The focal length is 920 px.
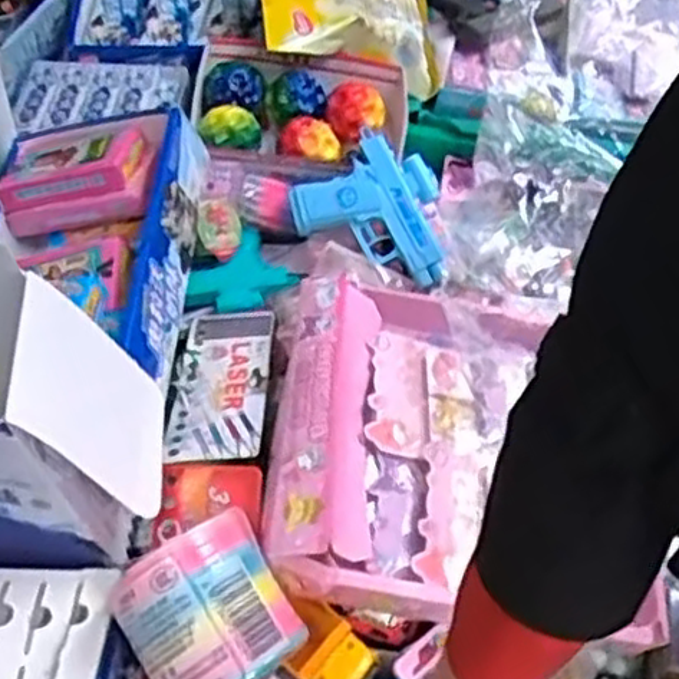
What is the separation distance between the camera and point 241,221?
839mm

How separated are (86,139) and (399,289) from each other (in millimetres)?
298

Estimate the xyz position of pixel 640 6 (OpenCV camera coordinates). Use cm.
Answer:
(35.2, -38.9, 102.5)

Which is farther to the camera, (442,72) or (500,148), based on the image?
(442,72)

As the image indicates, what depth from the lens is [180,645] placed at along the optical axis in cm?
53.2

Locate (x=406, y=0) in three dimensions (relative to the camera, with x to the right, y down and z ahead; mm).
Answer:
(73, -370, 972)

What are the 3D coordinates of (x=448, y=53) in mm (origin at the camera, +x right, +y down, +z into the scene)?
(122, -321, 1003)

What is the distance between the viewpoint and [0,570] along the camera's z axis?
23.82 inches

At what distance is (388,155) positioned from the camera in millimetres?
841

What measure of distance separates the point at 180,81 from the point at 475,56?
337 mm

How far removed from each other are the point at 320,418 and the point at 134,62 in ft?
1.537

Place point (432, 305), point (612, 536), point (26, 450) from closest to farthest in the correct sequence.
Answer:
point (612, 536), point (26, 450), point (432, 305)

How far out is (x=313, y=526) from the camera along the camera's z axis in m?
0.593

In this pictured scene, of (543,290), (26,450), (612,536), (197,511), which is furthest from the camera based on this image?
(543,290)

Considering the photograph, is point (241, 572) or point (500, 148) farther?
point (500, 148)

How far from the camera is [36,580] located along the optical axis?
0.602 m

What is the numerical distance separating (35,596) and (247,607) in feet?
0.482

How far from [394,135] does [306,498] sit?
1.575 ft

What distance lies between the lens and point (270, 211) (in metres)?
0.861

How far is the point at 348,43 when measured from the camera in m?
0.903

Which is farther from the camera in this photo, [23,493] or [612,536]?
[23,493]

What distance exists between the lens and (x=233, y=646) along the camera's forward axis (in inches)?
20.77

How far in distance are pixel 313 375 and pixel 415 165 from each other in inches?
10.49
